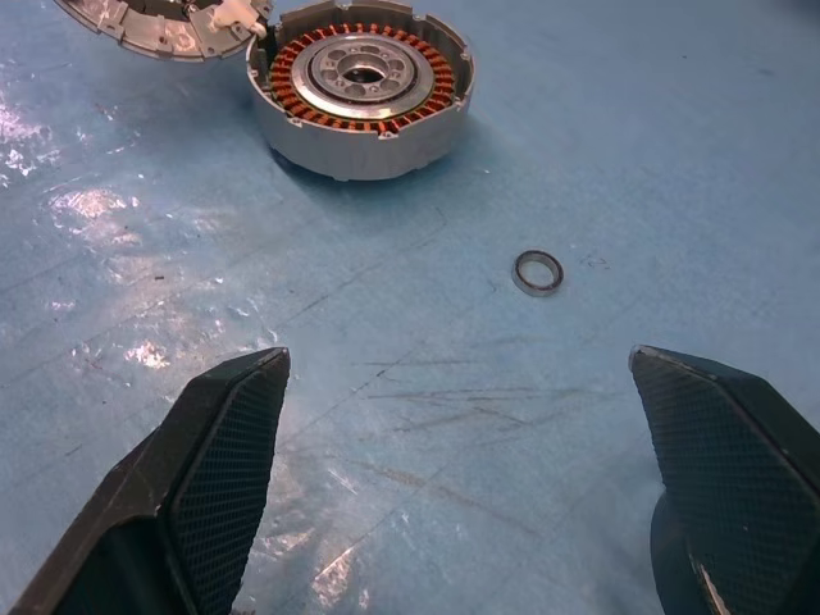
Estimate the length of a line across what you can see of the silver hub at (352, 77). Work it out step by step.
Real size ≈ 5.9 cm
Edges: (292, 77), (433, 77)
Apparent size = 433 − 292 = 141 px
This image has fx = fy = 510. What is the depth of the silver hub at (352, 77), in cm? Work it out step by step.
Distance = focal length × real size ÷ apparent size = 510 × 5.9 ÷ 141 = 21.3 cm
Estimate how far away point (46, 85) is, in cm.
22.1
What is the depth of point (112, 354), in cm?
16.3
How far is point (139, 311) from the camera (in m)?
0.171
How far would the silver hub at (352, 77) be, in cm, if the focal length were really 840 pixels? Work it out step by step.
Distance = focal length × real size ÷ apparent size = 840 × 5.9 ÷ 141 = 35.1 cm
